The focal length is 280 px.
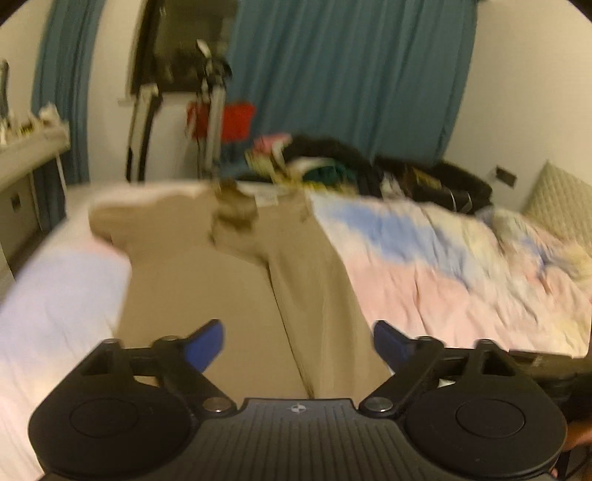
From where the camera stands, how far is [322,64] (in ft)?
4.782

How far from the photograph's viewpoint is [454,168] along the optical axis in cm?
180.2

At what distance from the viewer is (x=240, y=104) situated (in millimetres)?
1208

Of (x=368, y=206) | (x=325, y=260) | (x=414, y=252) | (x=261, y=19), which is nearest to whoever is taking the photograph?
(x=325, y=260)

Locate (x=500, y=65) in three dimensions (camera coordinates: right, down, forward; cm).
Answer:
(148.4, -140.4, 127.0)

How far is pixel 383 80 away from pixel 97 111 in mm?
2054

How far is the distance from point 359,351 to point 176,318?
0.760ft

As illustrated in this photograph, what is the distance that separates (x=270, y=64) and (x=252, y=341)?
1675 mm

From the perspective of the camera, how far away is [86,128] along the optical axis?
4.614 feet

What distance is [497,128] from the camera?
1470 mm

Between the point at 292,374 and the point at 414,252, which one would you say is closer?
the point at 292,374

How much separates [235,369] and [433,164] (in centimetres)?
228.9

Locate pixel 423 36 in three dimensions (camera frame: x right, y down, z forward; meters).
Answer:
(0.904, -1.601, 1.412)

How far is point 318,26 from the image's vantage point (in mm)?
1293

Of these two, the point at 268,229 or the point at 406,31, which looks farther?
the point at 406,31

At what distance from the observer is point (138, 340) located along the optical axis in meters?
0.264

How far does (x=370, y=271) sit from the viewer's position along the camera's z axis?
19.70 inches
